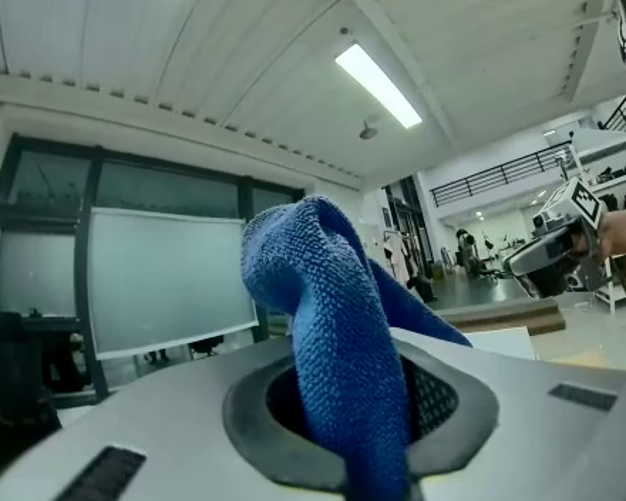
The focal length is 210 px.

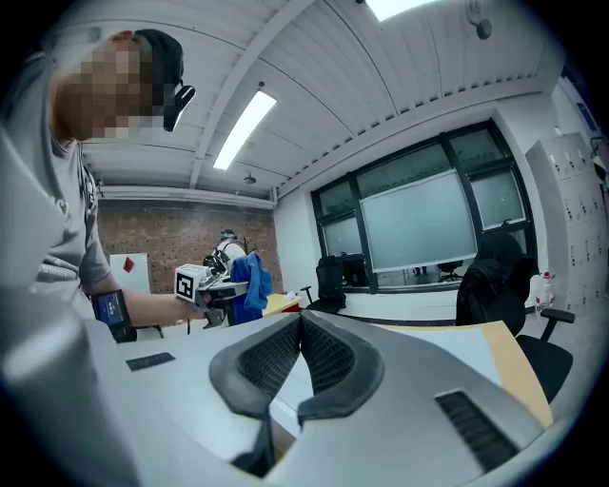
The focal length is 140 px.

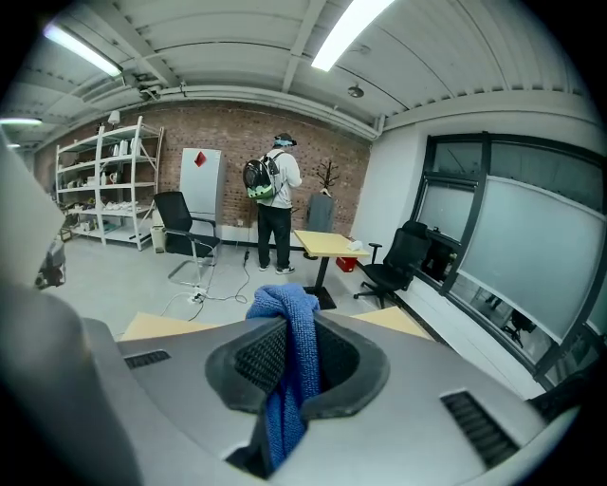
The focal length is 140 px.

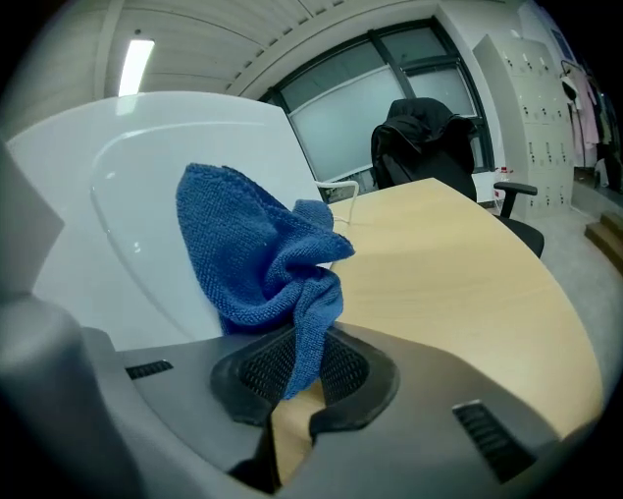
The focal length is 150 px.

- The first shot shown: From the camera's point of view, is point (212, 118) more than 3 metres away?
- no
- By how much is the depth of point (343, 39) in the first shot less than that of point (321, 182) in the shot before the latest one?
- 1.47 metres
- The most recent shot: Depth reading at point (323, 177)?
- 2.36 metres
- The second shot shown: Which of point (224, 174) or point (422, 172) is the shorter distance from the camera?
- point (422, 172)
